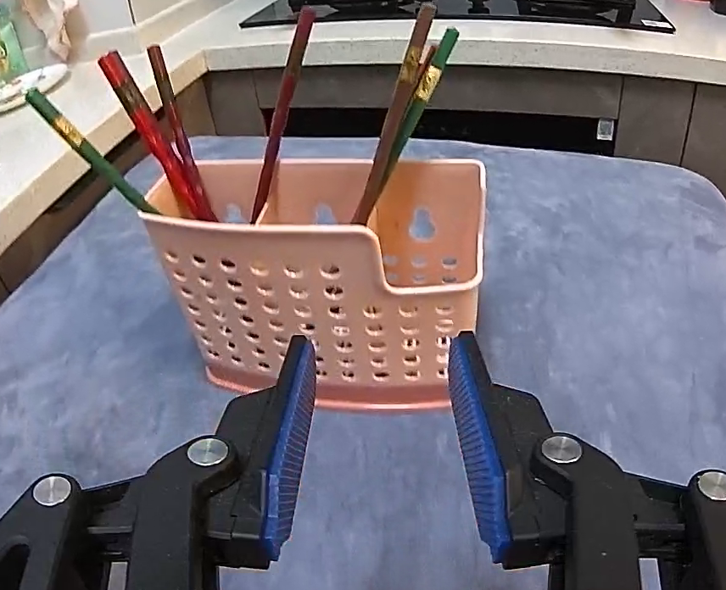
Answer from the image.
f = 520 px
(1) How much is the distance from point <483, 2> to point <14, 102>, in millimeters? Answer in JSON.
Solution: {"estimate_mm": 793}
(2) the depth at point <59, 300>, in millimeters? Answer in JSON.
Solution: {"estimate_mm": 430}
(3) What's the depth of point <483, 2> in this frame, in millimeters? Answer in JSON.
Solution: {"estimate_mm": 727}
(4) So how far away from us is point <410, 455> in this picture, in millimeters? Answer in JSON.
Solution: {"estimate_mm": 302}
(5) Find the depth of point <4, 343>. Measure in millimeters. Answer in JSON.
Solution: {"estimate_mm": 394}
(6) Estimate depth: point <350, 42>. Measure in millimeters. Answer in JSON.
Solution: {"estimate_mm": 693}
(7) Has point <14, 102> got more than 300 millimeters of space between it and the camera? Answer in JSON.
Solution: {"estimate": true}
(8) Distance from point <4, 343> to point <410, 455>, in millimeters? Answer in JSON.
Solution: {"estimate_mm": 362}
